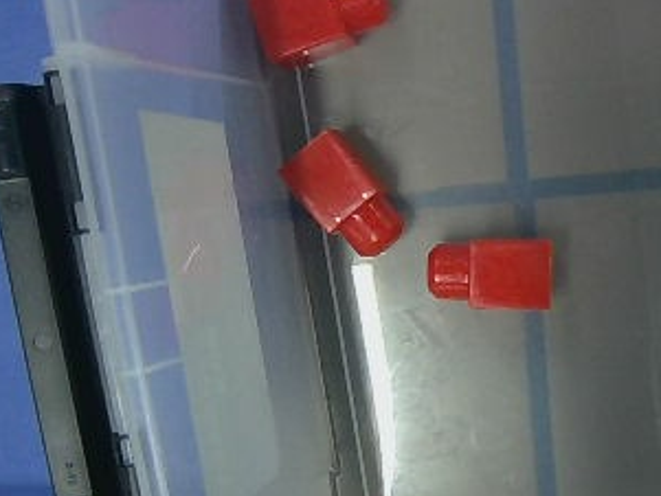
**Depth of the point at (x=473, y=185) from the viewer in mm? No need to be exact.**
Approx. 484 mm

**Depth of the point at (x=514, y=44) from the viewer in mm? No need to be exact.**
Approx. 477 mm

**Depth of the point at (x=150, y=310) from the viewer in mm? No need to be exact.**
Approx. 351 mm

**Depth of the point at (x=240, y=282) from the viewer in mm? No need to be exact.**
Approx. 427 mm

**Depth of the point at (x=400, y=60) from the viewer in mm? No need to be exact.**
Approx. 486 mm

